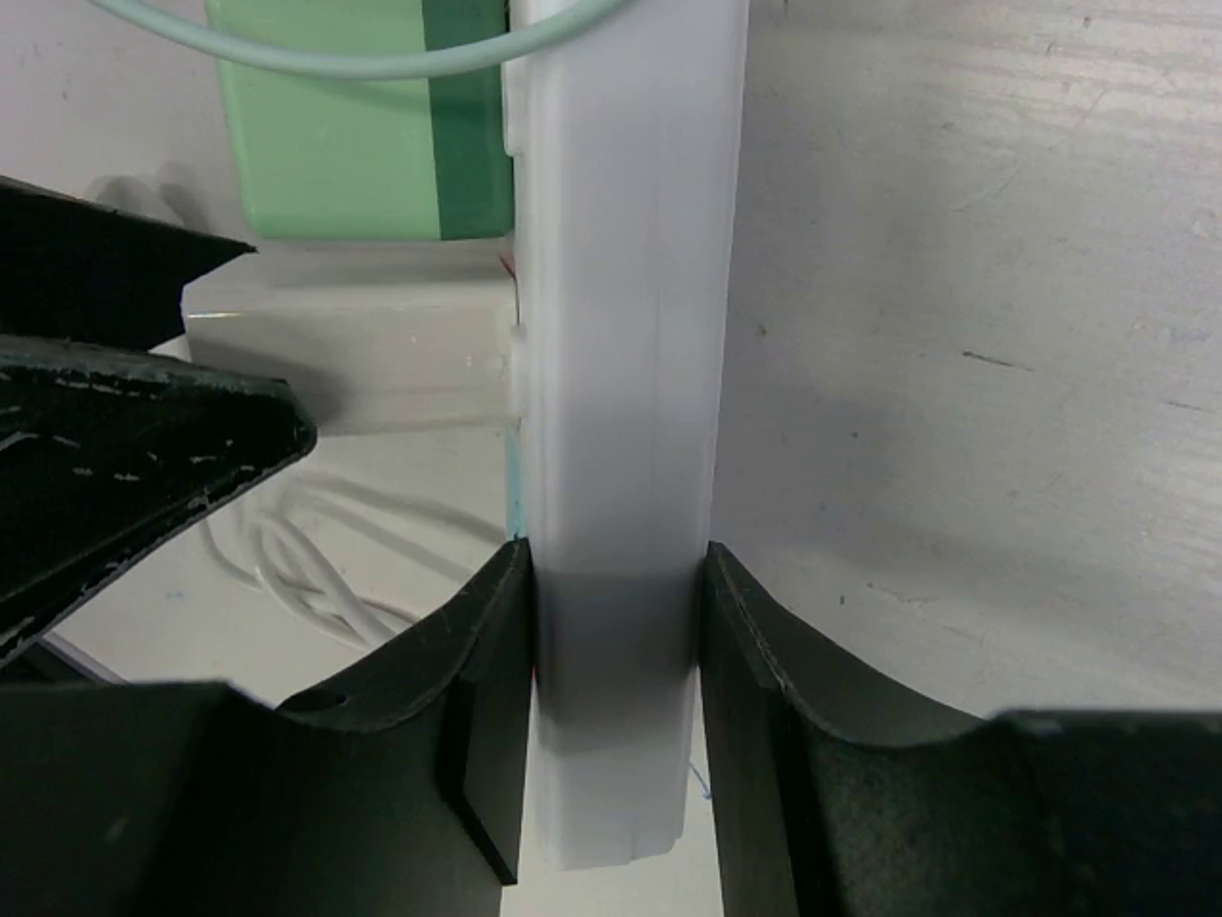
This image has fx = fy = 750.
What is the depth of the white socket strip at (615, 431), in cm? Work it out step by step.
Actual size ≈ 3.1 cm
Edge pixels: (522, 425), (714, 438)
Size in the image = √((714 − 522)² + (438 − 425)²) = 192 px
Distance from the camera = focal length × actual size ÷ size in the image = 750 × 3.1 ÷ 192 = 12.1 cm
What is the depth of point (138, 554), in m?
0.12
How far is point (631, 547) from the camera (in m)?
0.13
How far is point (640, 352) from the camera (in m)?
0.11
